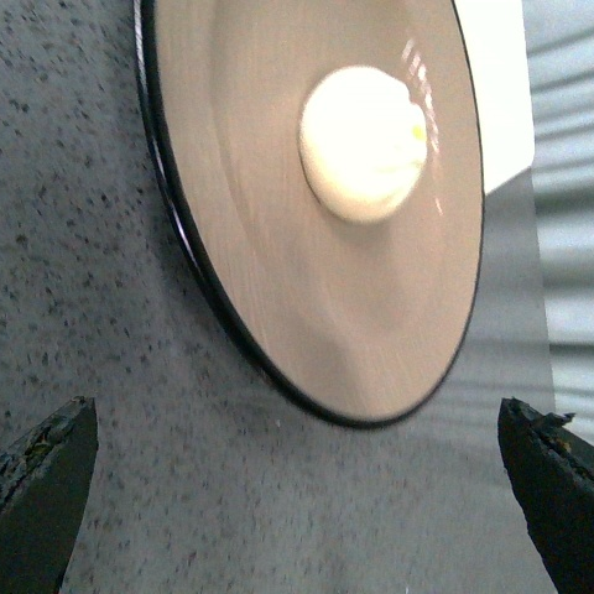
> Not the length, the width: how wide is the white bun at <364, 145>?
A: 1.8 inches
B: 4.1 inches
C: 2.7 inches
A
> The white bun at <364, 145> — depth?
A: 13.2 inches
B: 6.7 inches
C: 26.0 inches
B
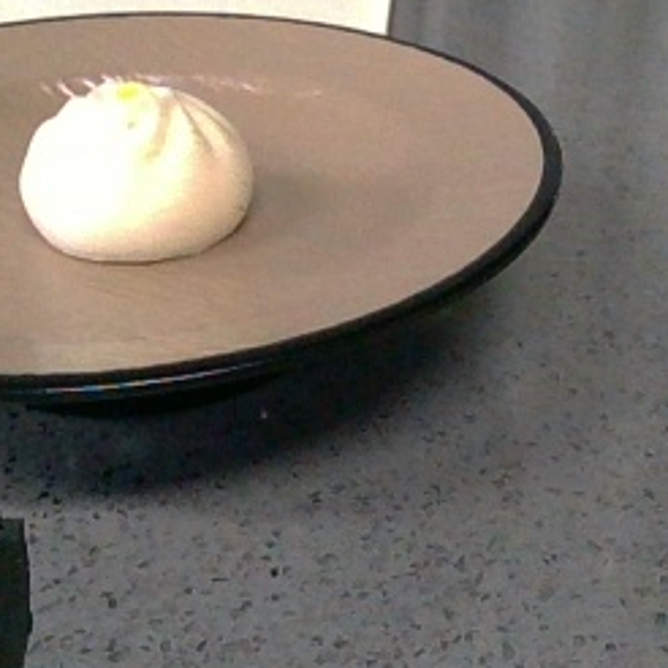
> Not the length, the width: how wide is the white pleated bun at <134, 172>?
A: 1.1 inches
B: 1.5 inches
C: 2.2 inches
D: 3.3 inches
C
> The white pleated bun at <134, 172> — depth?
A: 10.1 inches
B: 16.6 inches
A
